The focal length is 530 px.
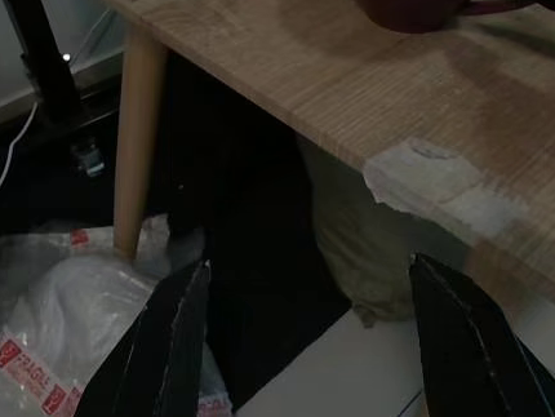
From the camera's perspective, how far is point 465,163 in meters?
0.234

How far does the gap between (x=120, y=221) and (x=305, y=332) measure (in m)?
0.377

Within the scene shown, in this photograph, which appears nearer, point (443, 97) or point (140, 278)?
point (443, 97)

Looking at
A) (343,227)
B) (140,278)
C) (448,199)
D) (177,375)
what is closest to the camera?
(177,375)

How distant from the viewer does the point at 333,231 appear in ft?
2.945

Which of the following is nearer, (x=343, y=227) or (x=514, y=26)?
(x=514, y=26)

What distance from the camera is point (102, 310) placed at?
650mm

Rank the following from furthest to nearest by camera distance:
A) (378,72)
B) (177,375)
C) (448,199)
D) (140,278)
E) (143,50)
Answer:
1. (140,278)
2. (143,50)
3. (378,72)
4. (448,199)
5. (177,375)

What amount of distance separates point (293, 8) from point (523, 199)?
176mm

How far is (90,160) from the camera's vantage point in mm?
1073

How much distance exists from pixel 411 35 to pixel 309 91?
0.082 m

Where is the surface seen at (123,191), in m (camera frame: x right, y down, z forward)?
(-0.204, -0.023, 0.690)

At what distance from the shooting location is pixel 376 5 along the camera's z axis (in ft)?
0.960

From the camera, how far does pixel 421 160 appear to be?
0.767ft

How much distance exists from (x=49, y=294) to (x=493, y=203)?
0.622 meters

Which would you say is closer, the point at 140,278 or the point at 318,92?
the point at 318,92

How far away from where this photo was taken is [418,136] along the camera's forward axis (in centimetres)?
24.4

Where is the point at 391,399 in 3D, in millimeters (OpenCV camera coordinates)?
(181, 303, 839)

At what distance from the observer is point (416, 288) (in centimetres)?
10.6

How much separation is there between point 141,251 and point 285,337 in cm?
29.7

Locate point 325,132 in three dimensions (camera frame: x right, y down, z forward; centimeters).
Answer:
(2.2, -3.5, 24.4)

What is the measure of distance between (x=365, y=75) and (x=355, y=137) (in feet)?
0.161

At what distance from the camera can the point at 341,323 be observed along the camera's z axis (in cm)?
92.5
